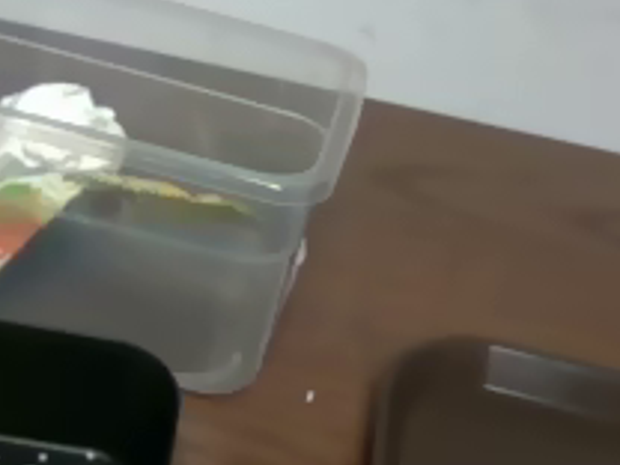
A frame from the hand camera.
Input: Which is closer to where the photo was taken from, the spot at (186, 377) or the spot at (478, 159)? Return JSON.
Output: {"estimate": "spot at (186, 377)"}
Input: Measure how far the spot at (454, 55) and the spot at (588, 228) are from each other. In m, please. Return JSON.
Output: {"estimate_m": 0.144}
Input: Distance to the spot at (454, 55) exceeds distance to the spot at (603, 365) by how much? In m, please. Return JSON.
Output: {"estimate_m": 0.176}
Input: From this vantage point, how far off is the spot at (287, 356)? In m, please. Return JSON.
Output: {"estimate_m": 0.385}
